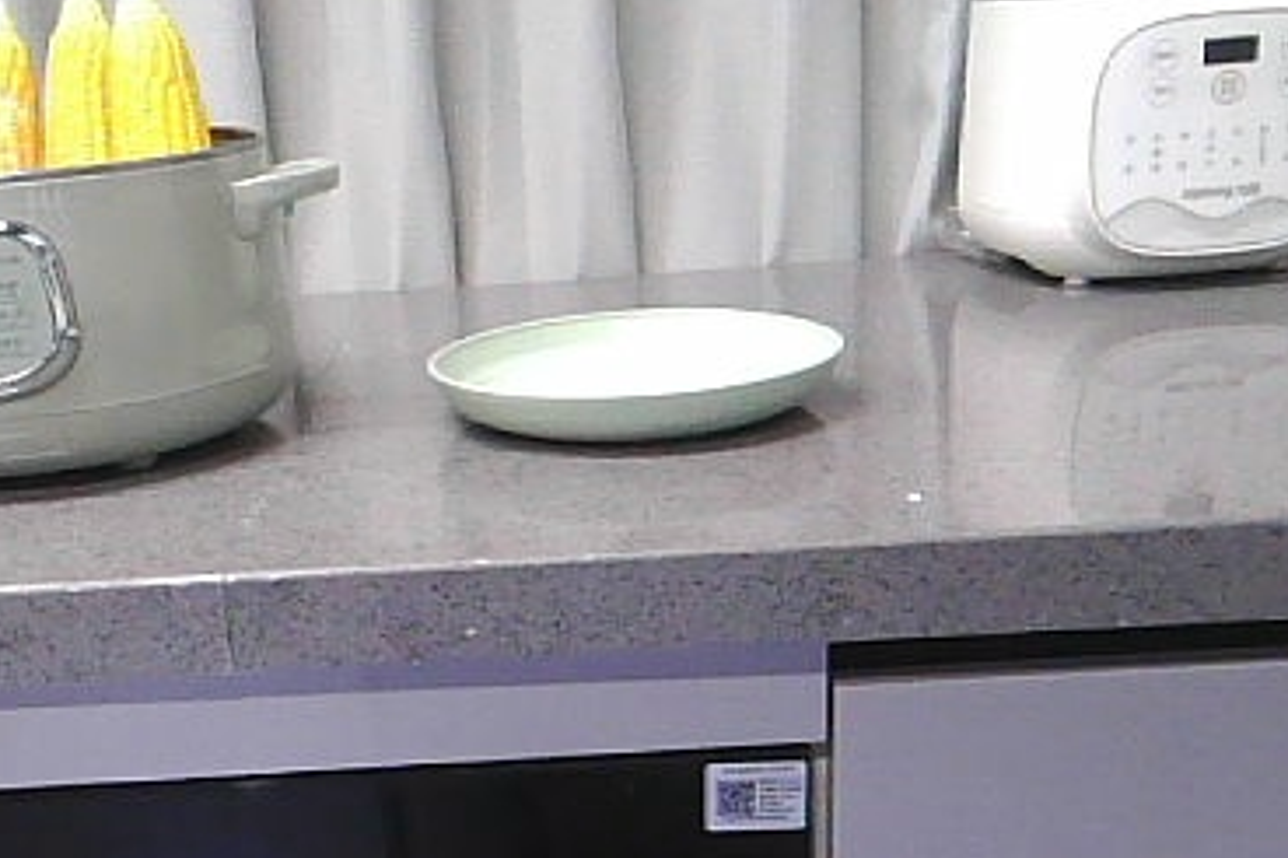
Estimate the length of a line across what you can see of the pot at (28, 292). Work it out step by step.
Actual size ≈ 12.3 cm
Edges: (19, 174), (42, 471)
Size in the image = √((42 − 19)² + (471 − 174)²) = 298 px
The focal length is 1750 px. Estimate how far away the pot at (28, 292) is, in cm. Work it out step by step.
Depth = focal length × actual size / size in the image = 1750 × 12.3 / 298 = 72.2 cm
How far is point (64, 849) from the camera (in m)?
0.710
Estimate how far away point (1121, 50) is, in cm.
97.5
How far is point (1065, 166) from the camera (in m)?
1.017
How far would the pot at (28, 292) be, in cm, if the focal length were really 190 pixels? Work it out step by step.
Depth = focal length × actual size / size in the image = 190 × 12.3 / 298 = 7.8 cm
